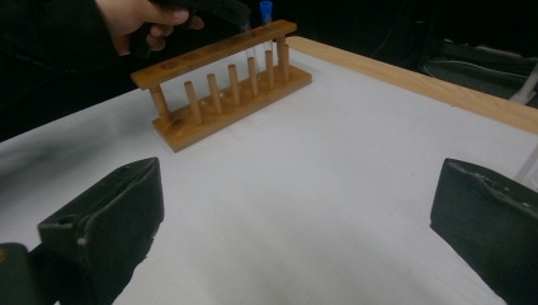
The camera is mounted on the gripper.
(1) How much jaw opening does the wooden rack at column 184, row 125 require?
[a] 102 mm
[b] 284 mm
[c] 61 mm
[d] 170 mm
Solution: a
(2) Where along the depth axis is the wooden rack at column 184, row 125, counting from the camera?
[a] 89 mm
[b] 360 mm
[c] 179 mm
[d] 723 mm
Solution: b
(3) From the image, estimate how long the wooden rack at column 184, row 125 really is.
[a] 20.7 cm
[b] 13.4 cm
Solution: a
